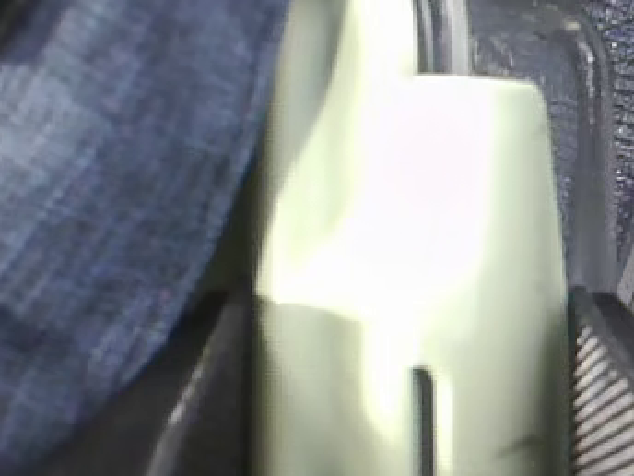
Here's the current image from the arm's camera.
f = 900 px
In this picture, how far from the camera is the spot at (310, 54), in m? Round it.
About 0.11 m

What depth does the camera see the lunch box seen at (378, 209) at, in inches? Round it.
About 4 in

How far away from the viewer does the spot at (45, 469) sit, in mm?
About 82 mm

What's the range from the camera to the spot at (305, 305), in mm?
About 101 mm

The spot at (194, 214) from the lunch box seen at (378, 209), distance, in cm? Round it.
About 2 cm

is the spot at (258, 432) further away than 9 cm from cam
Yes

